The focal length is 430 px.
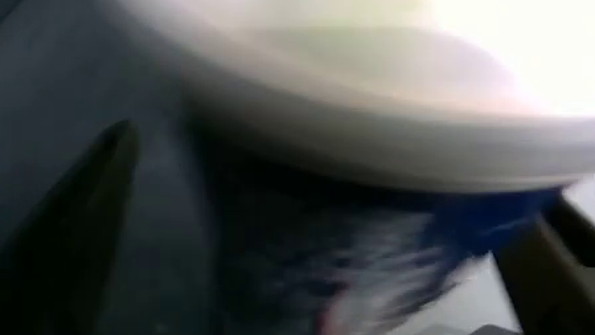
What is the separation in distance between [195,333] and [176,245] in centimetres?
4.7

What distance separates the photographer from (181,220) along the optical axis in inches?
9.61

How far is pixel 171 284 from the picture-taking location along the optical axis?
0.739 ft

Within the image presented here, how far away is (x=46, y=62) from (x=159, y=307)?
202 millimetres

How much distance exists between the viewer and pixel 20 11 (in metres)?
0.33

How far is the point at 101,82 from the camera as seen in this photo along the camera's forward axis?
0.29 meters

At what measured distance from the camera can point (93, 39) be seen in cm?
31.7

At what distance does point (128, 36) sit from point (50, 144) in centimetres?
10.8

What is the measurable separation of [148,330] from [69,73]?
19.2 centimetres

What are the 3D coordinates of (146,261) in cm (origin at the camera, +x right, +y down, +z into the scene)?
(-8.2, 5.1, 23.0)

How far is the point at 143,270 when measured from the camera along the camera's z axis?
0.747 ft

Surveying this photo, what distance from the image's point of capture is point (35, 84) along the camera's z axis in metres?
0.29

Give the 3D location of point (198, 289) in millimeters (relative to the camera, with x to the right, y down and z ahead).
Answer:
(-52, 64, 225)

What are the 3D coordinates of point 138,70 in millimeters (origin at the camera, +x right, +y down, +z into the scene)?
(-115, -69, 303)

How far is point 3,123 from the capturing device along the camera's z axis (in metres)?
0.27

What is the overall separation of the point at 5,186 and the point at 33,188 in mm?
17

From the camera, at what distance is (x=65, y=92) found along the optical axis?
28.7cm
